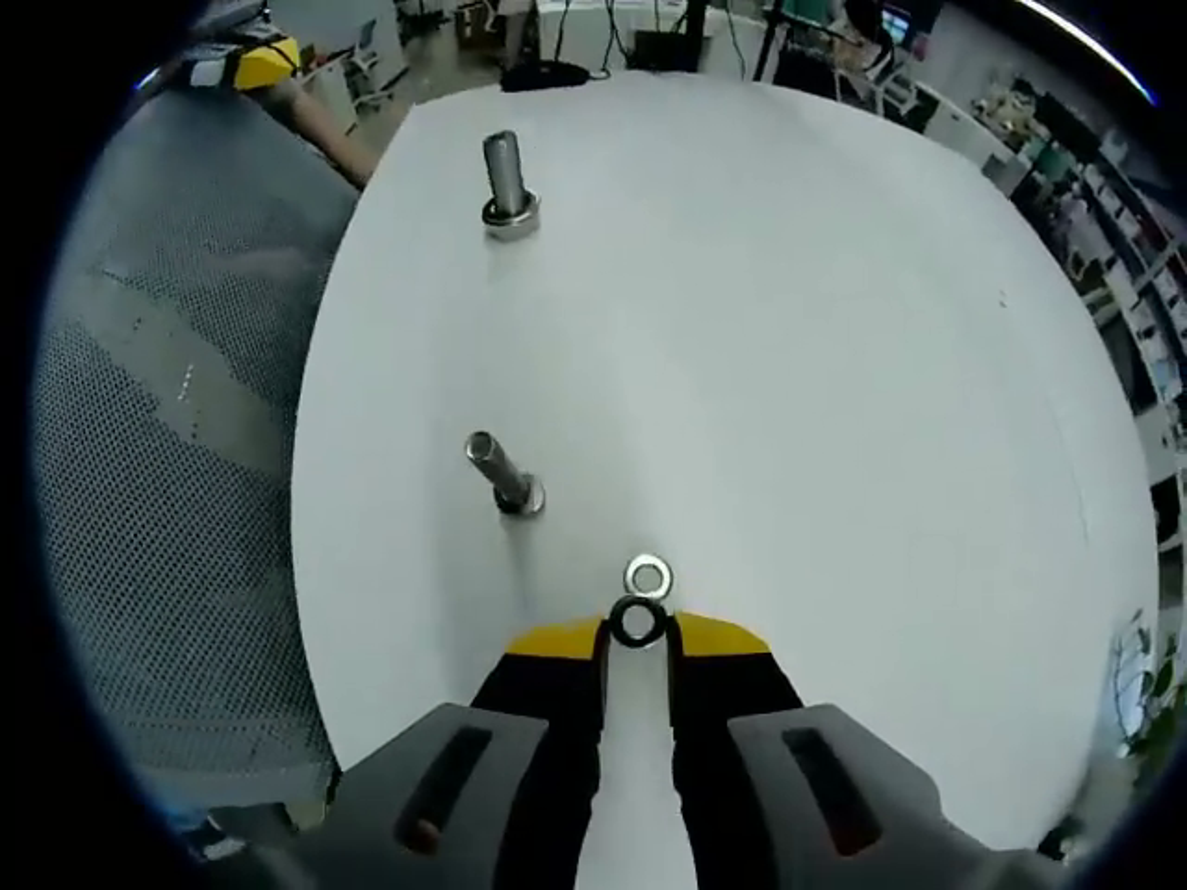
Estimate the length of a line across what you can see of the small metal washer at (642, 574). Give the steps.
Physical size ≈ 2.0 cm
Edge pixels: (625, 570), (672, 582)
Size in the image = √((672 − 625)² + (582 − 570)²) = 49 px
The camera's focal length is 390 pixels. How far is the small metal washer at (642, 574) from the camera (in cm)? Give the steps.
Depth = focal length × physical size ÷ size in the image = 390 × 2.0 ÷ 49 = 15.9 cm
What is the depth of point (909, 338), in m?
0.207
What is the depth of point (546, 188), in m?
0.239
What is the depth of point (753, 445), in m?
0.175
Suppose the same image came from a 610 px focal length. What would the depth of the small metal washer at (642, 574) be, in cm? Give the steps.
Depth = focal length × physical size ÷ size in the image = 610 × 2.0 ÷ 49 = 24.9 cm
